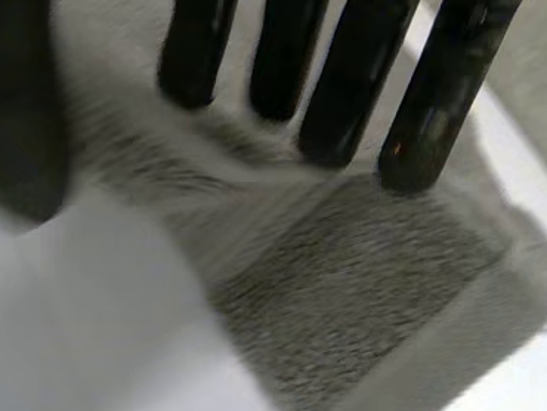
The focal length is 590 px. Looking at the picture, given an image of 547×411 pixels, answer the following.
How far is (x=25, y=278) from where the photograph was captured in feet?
0.76

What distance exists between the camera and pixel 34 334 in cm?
22.3

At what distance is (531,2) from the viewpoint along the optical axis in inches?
22.89

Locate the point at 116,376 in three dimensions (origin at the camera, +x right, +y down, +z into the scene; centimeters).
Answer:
(-6.4, 7.0, 23.4)

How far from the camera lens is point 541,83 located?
58.6 cm

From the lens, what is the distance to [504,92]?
60.7 centimetres

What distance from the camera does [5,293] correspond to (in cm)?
22.4

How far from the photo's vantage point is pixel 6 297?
0.22 metres

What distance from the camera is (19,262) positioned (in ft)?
0.77

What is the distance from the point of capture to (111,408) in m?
0.23
